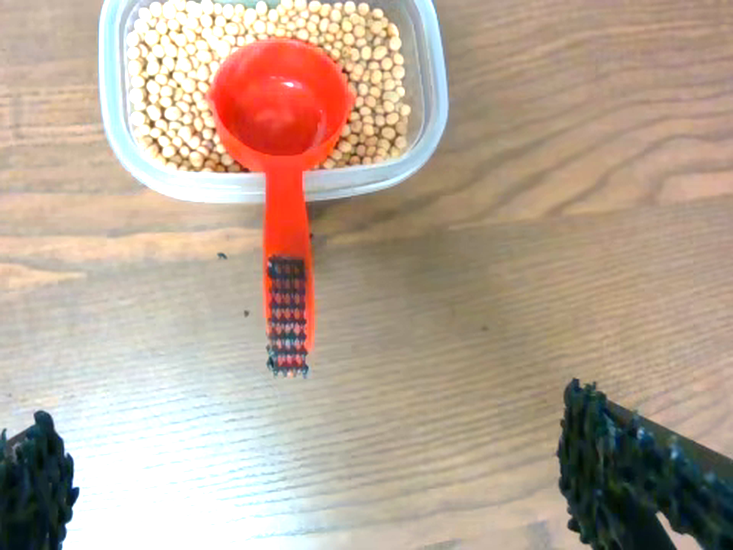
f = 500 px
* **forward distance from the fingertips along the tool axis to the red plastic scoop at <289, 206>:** 13.6 centimetres
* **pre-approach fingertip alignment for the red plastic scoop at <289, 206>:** 0.4 centimetres to the left, 0.8 centimetres up
